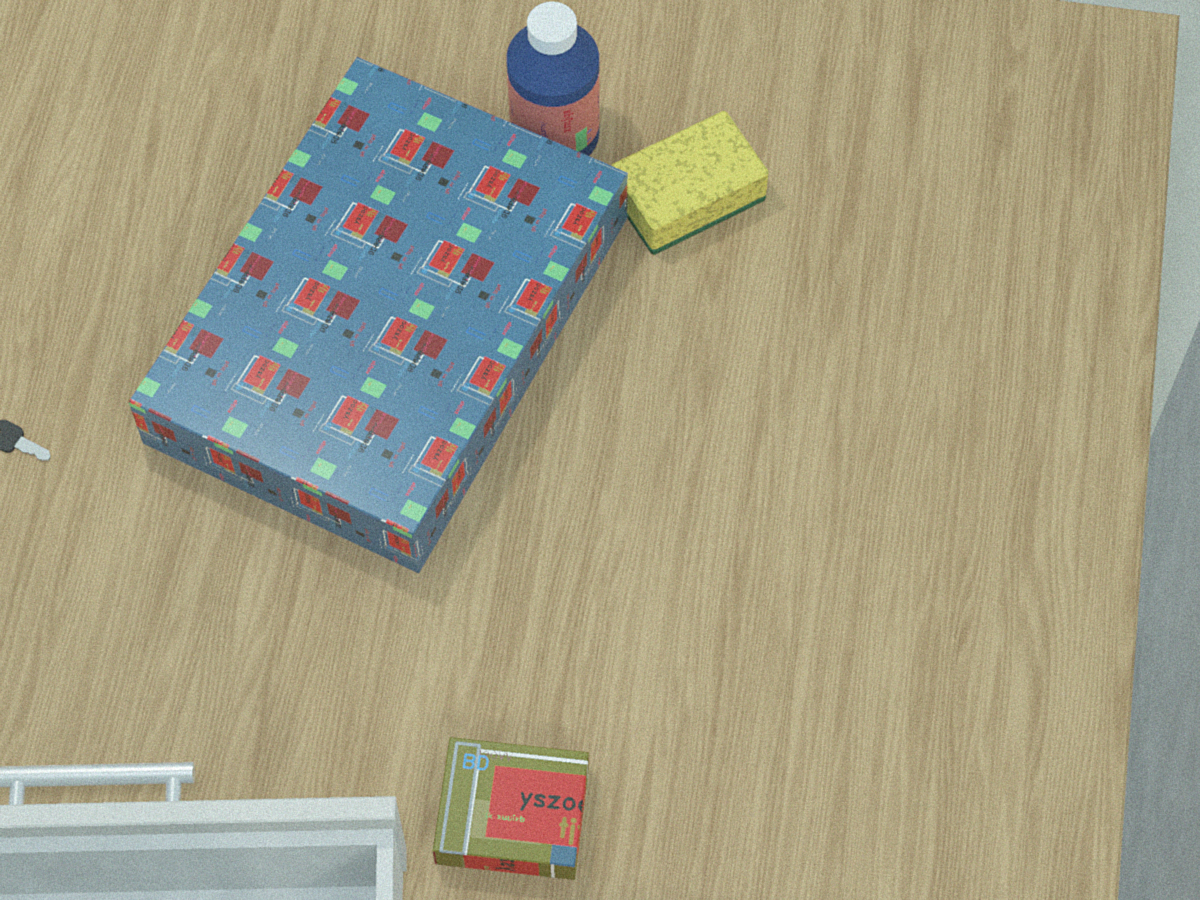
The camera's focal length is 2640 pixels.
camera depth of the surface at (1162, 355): 8.3 feet
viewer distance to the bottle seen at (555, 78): 5.4 feet
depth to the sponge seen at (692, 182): 5.5 feet
